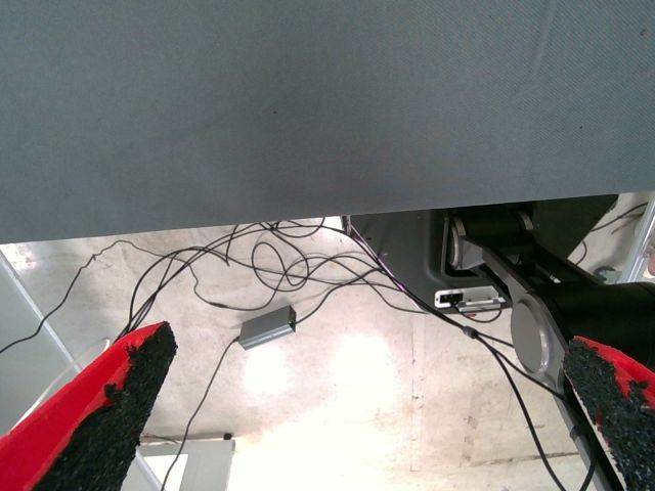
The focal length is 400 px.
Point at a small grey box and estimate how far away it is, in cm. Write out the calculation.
Position in the image: (267, 327)
Edge pixels: (237, 339), (294, 316)
Size in pixels = sqrt((294 - 237)^2 + (339 - 316)^2) = 61 px
Actual size: about 24.0 cm
Distance from the camera = focal length * actual size / size in pixels = 400 * 24.0 / 61 = 157.4 cm
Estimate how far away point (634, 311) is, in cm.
50.3
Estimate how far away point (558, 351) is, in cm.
48.4
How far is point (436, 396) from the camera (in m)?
1.86
